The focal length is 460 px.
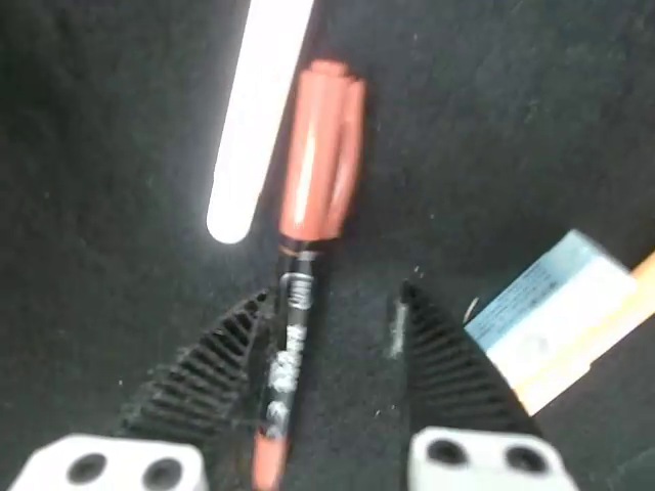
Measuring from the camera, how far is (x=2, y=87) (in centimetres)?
11.3

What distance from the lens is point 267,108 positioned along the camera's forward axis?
11.0 cm

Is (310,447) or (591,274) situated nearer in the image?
(591,274)

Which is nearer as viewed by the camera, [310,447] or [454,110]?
[454,110]

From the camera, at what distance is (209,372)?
3.88 inches

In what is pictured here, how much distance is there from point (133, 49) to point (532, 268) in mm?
117

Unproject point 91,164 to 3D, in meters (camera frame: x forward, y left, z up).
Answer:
(0.121, 0.064, 0.021)

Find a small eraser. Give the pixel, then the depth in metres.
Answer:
(553, 327), 0.120 metres

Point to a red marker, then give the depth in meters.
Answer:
(307, 236), 0.117 meters

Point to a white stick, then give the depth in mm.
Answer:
[256,114], 111 mm

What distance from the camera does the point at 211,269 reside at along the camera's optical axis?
134 millimetres

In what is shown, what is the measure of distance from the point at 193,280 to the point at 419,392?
0.245ft

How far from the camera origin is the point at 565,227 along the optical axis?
0.12m

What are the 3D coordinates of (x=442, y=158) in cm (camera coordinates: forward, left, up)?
(11.7, -2.7, 2.2)

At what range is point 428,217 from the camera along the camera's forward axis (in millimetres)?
125

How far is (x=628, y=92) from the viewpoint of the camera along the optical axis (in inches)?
4.28

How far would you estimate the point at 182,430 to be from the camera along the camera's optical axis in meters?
0.09

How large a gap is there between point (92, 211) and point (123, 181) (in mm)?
13
